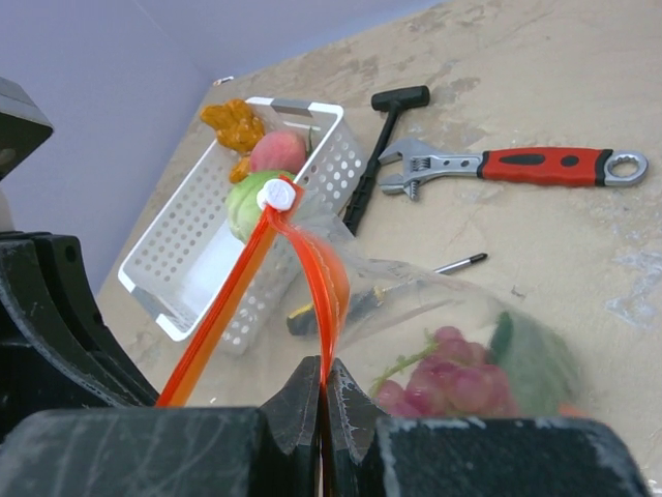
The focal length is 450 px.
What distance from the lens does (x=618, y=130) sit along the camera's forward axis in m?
0.384

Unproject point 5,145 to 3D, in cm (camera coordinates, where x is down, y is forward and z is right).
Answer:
(-3.9, 16.9, -12.4)

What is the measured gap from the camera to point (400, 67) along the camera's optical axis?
60.5 centimetres

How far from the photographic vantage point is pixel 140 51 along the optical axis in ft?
2.780

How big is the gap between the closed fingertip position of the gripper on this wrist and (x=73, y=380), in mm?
97

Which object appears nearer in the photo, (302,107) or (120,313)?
(302,107)

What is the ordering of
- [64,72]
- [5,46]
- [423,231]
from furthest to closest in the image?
1. [64,72]
2. [5,46]
3. [423,231]

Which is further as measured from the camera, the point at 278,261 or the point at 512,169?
the point at 278,261

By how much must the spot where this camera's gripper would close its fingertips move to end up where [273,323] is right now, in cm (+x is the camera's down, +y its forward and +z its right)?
(4.5, 34.7, -6.0)

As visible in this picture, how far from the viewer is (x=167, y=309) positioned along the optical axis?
504 mm

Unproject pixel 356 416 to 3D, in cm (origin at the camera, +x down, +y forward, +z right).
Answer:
(3.4, 8.9, 0.5)

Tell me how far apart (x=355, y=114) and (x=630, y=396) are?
0.453 meters

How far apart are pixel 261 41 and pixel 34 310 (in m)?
0.778

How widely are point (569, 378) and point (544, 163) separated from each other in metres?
0.186

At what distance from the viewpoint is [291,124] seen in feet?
1.892

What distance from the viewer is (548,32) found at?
0.489 metres

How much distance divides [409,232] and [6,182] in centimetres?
62.1

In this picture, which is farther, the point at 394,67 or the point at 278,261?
the point at 394,67

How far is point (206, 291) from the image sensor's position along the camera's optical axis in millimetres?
584

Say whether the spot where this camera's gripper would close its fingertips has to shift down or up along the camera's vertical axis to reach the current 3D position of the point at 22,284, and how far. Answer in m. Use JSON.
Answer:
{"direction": "up", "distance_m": 0.025}

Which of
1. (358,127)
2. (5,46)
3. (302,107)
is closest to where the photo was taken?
(302,107)

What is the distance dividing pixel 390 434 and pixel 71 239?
20.5 centimetres

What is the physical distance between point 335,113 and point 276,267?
176 mm

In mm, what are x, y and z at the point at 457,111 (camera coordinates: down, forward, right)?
(-154, 504, 142)

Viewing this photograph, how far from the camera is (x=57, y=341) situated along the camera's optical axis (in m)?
0.168

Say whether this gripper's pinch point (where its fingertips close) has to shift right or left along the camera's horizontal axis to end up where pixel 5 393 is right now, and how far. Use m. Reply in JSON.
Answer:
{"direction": "left", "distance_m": 0.119}

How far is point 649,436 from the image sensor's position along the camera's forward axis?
0.270 meters
